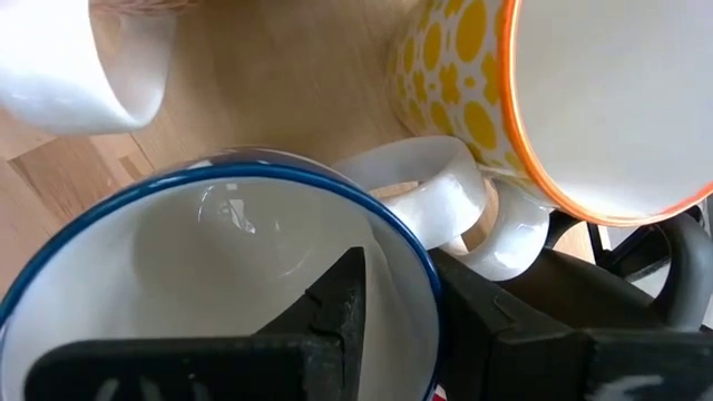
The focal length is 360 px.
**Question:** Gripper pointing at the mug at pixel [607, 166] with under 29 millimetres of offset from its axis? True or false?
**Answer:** false

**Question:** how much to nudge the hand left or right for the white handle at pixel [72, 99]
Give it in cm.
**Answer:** 6.1 centimetres left

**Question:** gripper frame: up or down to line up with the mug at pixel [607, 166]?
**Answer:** up

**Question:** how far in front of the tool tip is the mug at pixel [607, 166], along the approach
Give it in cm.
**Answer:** 0.6 centimetres

